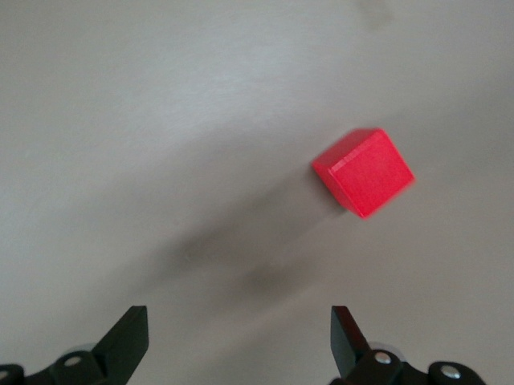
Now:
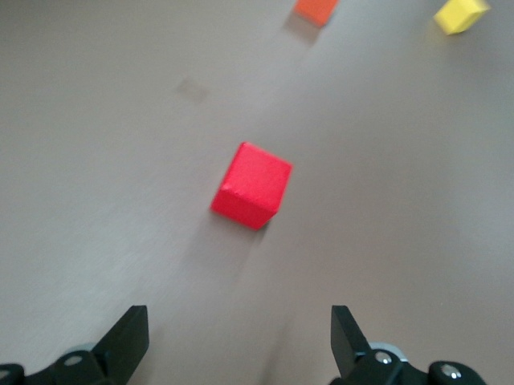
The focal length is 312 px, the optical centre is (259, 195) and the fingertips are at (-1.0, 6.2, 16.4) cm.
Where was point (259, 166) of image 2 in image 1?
[379, 164]
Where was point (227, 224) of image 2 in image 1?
[319, 186]
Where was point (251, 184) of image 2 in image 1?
[359, 180]
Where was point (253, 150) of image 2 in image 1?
[384, 143]
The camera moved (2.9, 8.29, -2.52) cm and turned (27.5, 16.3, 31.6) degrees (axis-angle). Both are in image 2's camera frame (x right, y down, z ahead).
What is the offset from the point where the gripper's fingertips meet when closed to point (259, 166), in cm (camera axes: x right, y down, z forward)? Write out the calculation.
In image 1: (379, 164)
Lens distortion: small
With the camera's turn undone = (379, 164) rotated by (-27.5, -16.3, -31.6) degrees = (298, 275)
Shift in y = 275 - 166 = 109 px
Pixels from centre = 275 - 195 = 80 px
Depth = (focal length × move down - pixels from centre × move ahead) / shift = (312 × 8.29 - 80 × (-2.52)) / 109 = (2586.48 - (-201.6)) / 109 = 2788.08 / 109 = 25.6 cm
Right of the camera = (x - centre x) × depth / focal length = (259 - 259) × 25.6 / 312 = 0.0 cm
Down from the camera = (y - centre y) × depth / focal length = (166 - 195) × 25.6 / 312 = -2.4 cm
From the fingertips = (right, down, depth) - fingertips = (0.0, -2.4, 25.6) - (-1.0, 6.2, 16.4) = (1.0, -8.6, 9.2) cm
Would closing now pinch that exact spot? no
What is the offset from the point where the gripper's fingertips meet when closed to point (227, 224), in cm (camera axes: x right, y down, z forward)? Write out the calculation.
In image 1: (319, 186)
Lens distortion: small
With the camera's turn undone = (319, 186) rotated by (-27.5, -16.3, -31.6) degrees = (262, 329)
Shift in y = 329 - 224 = 105 px
Pixels from centre = 329 - 195 = 134 px
Depth = (focal length × move down - pixels from centre × move ahead) / shift = (312 × 8.29 - 134 × (-2.52)) / 105 = (2586.48 - (-337.68)) / 105 = 2924.16 / 105 = 27.8 cm
Right of the camera = (x - centre x) × depth / focal length = (227 - 259) × 27.8 / 312 = -2.9 cm
Down from the camera = (y - centre y) × depth / focal length = (224 - 195) × 27.8 / 312 = 2.6 cm
From the fingertips = (right, down, depth) - fingertips = (-2.9, 2.6, 27.8) - (-1.0, 6.2, 16.4) = (-1.9, -3.6, 11.4) cm
Would closing now pinch that exact spot? no
